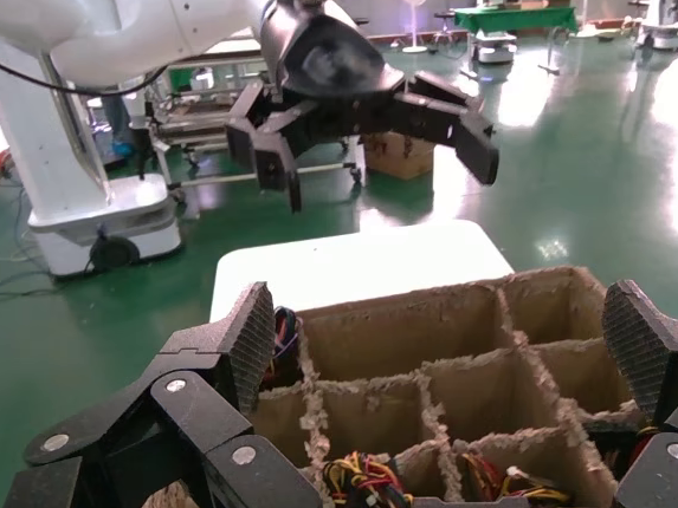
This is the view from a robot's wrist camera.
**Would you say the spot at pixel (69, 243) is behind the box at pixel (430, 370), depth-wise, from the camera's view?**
Yes.

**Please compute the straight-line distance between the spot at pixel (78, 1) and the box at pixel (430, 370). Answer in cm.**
47.7 cm.

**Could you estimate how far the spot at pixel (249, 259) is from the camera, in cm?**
112.9 cm.

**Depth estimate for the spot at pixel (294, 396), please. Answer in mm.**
423 mm.

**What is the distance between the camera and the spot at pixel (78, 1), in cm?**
52.7 cm.

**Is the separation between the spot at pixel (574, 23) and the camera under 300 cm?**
No.

